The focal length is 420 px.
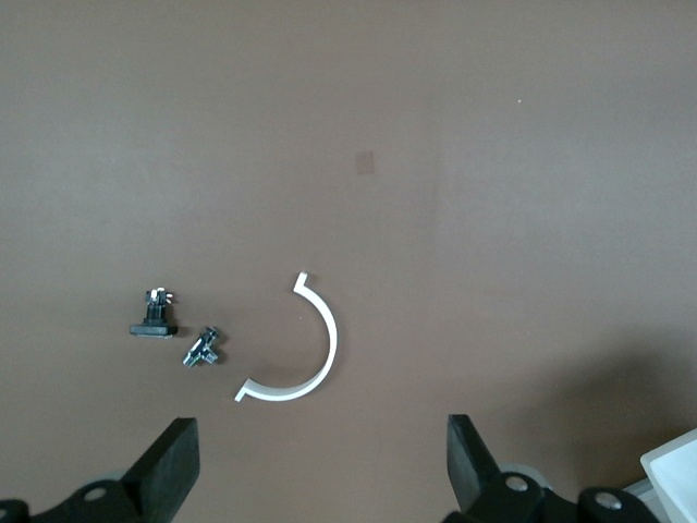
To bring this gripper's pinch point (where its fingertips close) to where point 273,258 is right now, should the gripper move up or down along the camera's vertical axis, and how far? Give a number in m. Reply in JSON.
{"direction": "up", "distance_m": 0.072}

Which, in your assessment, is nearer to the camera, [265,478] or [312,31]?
[312,31]

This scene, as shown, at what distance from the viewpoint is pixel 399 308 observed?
0.571m

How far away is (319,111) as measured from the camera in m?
0.554

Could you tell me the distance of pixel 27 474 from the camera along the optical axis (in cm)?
60.4

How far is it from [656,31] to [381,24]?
34.9 centimetres

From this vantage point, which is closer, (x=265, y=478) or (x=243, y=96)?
(x=243, y=96)

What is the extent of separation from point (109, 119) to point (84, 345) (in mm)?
315

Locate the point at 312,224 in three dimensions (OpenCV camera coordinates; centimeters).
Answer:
(-5.3, -5.5, 56.6)

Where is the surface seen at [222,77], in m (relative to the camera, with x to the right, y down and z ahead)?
(-0.171, -0.249, 0.555)

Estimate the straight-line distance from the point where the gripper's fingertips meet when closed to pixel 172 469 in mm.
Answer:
57

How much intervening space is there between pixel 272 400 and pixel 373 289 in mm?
208

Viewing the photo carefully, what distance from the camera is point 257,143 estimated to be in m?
0.560

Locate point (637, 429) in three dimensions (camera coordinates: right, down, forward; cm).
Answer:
(39.1, 22.4, 57.2)

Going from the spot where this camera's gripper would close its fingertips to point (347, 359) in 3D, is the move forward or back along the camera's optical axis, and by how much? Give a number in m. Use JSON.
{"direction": "forward", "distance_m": 0.414}

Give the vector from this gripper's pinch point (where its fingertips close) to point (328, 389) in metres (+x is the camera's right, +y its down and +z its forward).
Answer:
(-0.022, 0.108, 0.418)

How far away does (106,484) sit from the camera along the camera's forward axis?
10.9 centimetres

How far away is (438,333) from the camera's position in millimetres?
572

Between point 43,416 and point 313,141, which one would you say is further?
point 43,416

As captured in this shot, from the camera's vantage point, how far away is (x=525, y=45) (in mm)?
540

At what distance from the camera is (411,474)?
23.15 inches

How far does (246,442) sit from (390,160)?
0.437 metres

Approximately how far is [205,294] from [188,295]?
23 millimetres

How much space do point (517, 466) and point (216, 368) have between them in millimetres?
440

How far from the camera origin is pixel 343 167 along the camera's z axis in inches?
22.01
